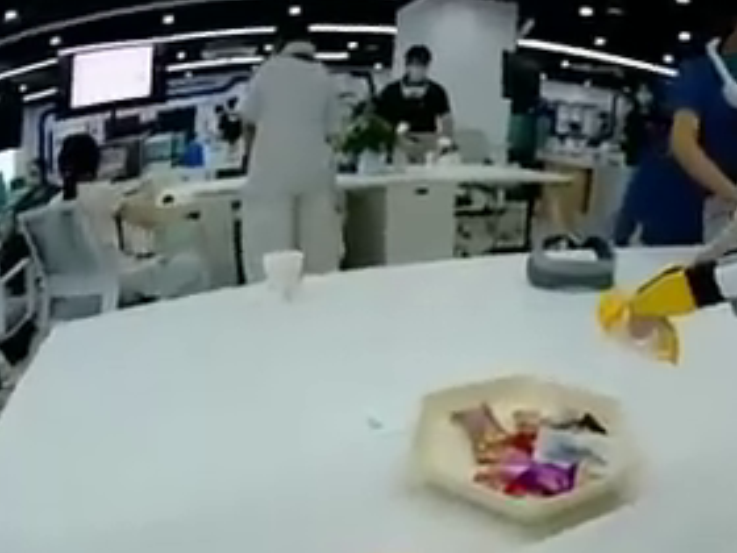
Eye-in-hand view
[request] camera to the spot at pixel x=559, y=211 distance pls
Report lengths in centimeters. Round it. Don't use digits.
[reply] Three hundred ninety-three centimetres.
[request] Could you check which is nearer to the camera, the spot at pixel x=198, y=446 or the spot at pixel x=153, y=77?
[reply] The spot at pixel x=198, y=446.
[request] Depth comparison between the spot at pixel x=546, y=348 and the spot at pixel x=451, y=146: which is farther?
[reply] The spot at pixel x=451, y=146.
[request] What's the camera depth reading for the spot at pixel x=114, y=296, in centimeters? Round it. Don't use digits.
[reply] Two hundred seven centimetres.
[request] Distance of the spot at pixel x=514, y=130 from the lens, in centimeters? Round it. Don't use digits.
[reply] Four hundred three centimetres.
